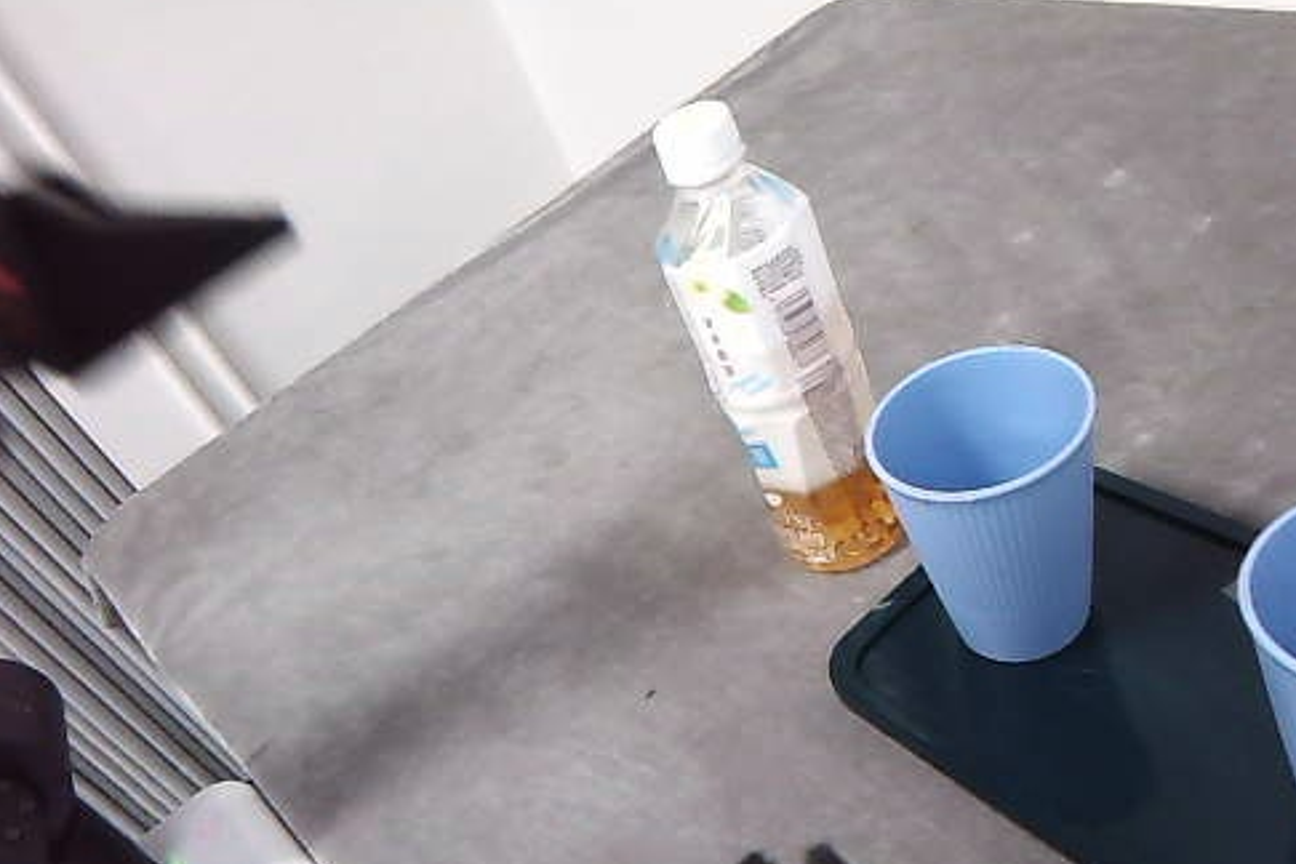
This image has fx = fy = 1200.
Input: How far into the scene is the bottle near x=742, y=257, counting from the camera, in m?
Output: Estimated at 0.450 meters.
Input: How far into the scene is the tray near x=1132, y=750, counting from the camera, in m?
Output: Estimated at 0.441 meters.
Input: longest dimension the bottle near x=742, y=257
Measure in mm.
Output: Roughly 207 millimeters at its longest.
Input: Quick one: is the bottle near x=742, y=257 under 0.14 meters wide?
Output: Yes
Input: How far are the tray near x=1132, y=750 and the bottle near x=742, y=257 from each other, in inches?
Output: Estimated: 9.2 inches.
